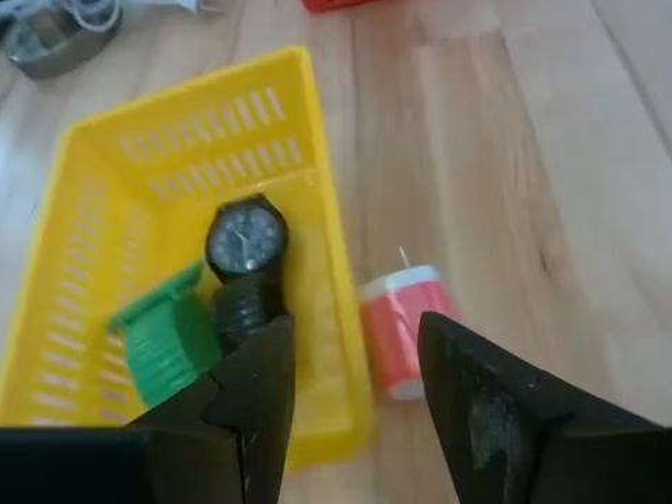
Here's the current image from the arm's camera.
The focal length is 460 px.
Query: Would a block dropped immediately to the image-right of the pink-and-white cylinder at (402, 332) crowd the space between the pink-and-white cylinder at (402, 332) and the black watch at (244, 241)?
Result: no
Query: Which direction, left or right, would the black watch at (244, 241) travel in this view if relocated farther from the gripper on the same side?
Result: left
